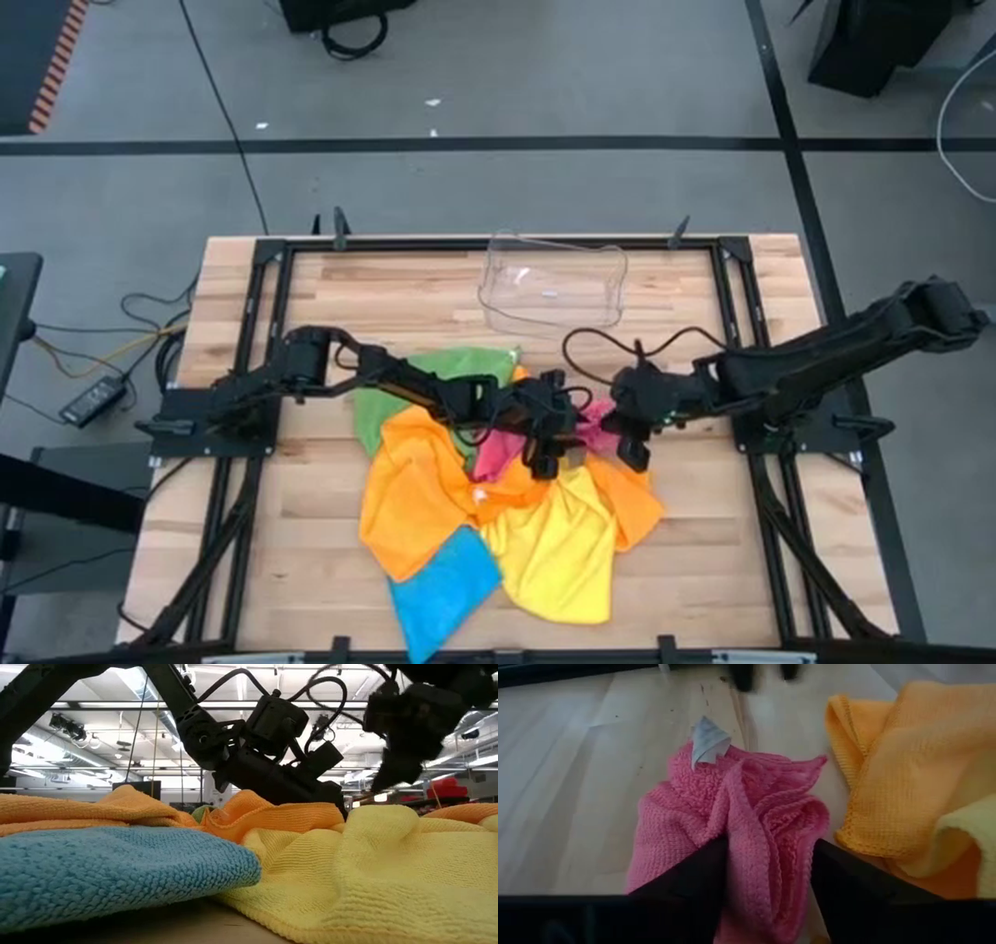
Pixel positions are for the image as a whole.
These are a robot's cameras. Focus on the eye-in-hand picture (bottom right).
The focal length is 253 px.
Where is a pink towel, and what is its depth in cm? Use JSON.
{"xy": [731, 832], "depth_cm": 9.2}
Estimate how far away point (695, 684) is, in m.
0.261
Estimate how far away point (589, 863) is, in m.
0.137
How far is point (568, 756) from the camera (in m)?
0.202
